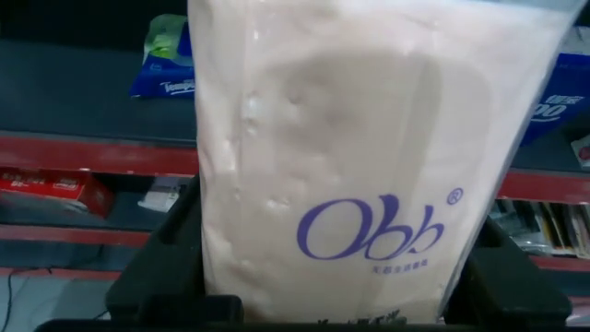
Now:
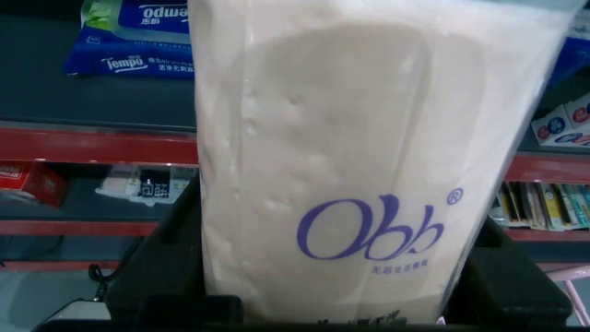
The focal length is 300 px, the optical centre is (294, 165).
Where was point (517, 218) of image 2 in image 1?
[561, 245]
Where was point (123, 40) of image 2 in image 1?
[181, 66]
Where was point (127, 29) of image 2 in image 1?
[184, 57]
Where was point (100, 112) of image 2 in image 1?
[157, 130]
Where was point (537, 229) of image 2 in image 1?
[585, 258]
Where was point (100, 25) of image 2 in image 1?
[162, 54]
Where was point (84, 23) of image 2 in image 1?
[148, 53]
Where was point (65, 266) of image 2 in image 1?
[104, 276]
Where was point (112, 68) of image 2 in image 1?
[168, 91]
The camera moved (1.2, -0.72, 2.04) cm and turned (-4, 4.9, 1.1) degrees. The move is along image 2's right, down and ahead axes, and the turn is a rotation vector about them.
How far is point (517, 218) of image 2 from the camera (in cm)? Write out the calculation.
Match in image 1: (561, 245)
Lens distortion: small
Without the rotation = (561, 245) rotated by (4, -4.9, -1.1) degrees = (516, 214)
Parallax in y = 214 − 218 = -4 px, too small to triangulate
Estimated depth ≈ 79.4 cm
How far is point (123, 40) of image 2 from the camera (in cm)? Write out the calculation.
Match in image 1: (181, 66)
Lens distortion: small
Without the rotation = (181, 66) rotated by (4, -4.9, -1.1) degrees = (145, 40)
Parallax in x = 145 − 123 = 22 px
Pixels from centre = 145 − 294 = -149 px
Depth = (focal length × move right − pixels from centre × move ahead) ÷ parallax = (300 × 1.2 − (-149) × 2.04) ÷ 22 = (360 − (-303.96)) ÷ 22 = 663.96 ÷ 22 = 30.2 cm
